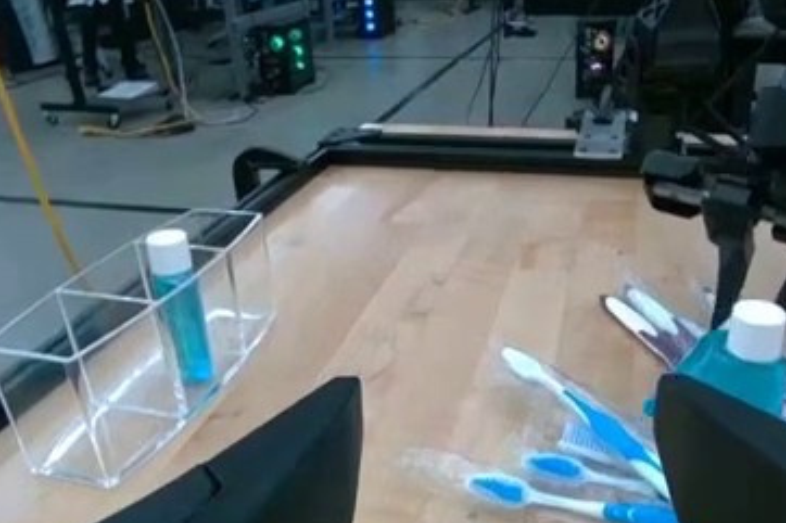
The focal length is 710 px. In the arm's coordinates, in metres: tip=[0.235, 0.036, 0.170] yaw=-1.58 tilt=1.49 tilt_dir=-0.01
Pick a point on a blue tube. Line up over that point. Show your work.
Blue tube: at (185, 315)
Spot straight below the gripper: below the image
Error right in the image ≈ -0.165 m
Error up in the image ≈ 0.271 m
Image right, in the arm's axes = (cos(yaw), sin(yaw)) = (cos(-1.58), sin(-1.58)) = (-0.009, -1.000)
Image up, in the arm's axes = (-sin(yaw), cos(yaw)) = (1.000, -0.009)
Move = error right · image right + error up · image up = -0.165 · (-0.009, -1.000) + 0.271 · (1.000, -0.009) = (0.272, 0.163) m
New position = tip + move = (0.235, 0.036) + (0.272, 0.163) = (0.507, 0.199) m
Distance to move = √(0.272² + 0.163²) = 0.317 m
Lined up before the move (within 0.02 m)? 0.317 ≥ 0.02, so no
